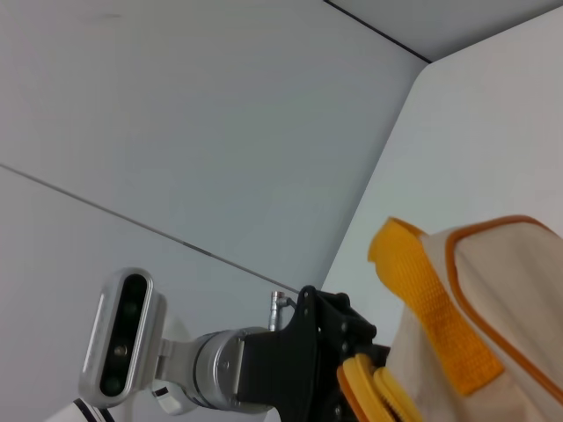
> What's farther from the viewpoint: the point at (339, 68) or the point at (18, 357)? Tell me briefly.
the point at (339, 68)
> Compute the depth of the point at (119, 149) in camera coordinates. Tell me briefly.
Somewhere near 72.3 centimeters.
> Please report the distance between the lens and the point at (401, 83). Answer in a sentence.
It's about 82.8 centimeters away.
